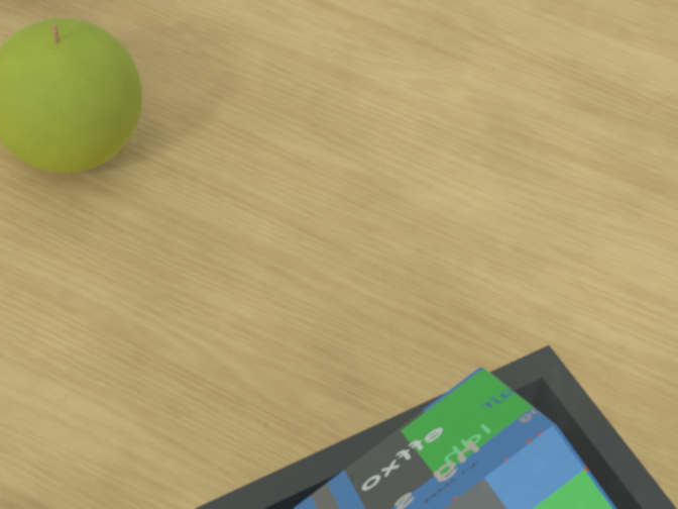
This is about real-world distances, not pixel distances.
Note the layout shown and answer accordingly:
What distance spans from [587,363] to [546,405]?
152 millimetres

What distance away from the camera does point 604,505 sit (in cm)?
27.5

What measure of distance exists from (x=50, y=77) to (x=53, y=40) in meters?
0.02

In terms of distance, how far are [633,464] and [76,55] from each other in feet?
1.00

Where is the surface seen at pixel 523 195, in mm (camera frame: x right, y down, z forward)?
(88, -28, 608)

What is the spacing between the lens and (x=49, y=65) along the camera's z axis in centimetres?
54.9

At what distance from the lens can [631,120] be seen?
645 mm

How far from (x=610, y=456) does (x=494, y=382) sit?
8.8 centimetres

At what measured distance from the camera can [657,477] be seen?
1.701 feet

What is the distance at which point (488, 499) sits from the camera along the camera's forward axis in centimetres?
27.1

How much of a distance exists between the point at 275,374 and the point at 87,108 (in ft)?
0.47

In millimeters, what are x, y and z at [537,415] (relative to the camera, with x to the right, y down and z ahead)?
(44, 35, 281)

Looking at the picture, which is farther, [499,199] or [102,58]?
[499,199]

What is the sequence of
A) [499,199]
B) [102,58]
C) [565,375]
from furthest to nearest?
[499,199], [102,58], [565,375]

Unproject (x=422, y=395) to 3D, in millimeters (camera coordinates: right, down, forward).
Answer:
(35, 59, 534)

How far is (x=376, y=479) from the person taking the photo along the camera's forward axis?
0.31 metres

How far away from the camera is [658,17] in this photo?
695mm

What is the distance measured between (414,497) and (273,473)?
0.10 m

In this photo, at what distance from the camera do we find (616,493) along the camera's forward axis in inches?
15.14

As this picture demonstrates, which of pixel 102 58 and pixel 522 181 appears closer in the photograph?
pixel 102 58

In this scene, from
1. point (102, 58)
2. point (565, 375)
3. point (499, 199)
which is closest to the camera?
point (565, 375)

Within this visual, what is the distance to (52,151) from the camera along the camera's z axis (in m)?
0.56
